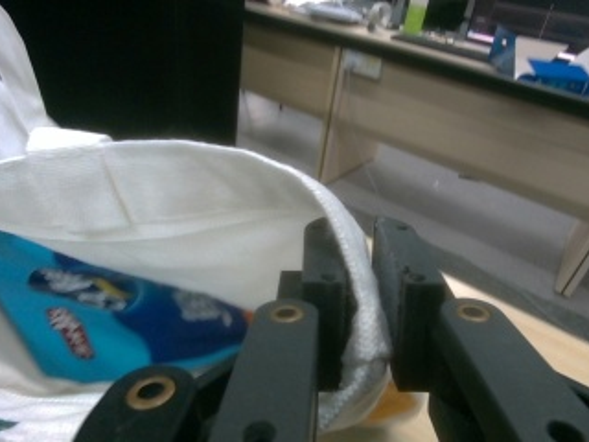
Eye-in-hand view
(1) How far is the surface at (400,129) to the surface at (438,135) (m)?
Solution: 0.18 m
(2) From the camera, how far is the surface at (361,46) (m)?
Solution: 1.66 m
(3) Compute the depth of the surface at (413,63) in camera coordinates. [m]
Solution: 1.54 m
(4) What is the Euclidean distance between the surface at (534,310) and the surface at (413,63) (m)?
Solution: 1.05 m
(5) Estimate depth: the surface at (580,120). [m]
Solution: 1.28 m
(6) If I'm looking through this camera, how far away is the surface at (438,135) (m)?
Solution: 1.62 m
